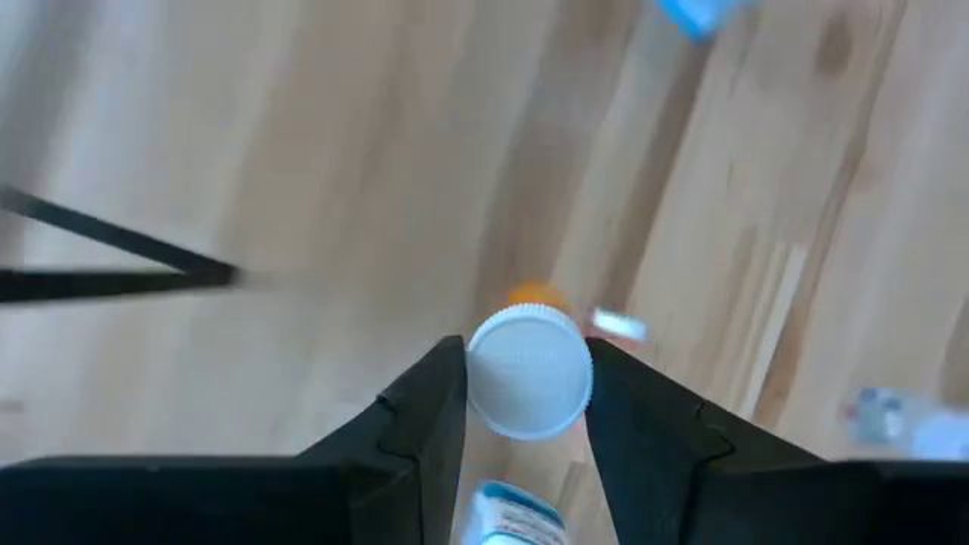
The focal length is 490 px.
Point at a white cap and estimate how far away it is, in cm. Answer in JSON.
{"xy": [530, 358], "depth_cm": 9.4}
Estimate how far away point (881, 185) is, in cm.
27.3
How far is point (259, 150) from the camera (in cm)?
26.3
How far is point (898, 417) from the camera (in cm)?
27.6
